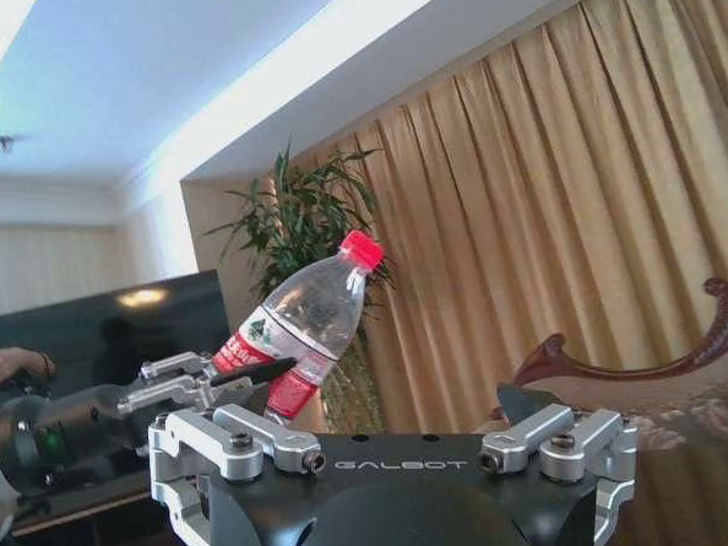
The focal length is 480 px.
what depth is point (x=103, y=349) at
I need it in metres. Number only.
2.323
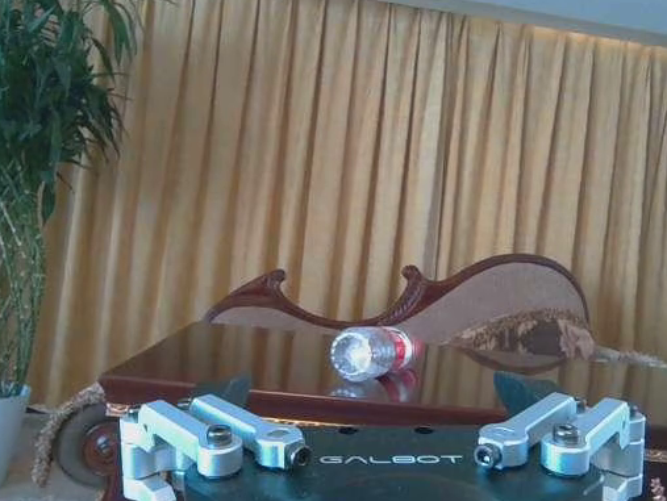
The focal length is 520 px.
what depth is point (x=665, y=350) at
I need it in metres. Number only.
2.835
